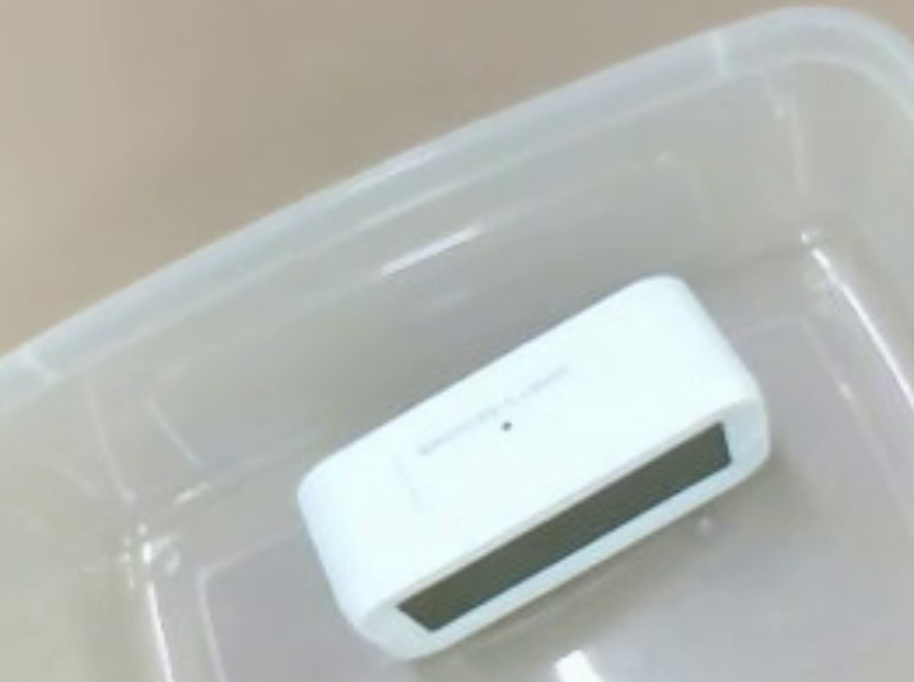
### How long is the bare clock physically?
13 cm

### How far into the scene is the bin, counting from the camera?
37 cm

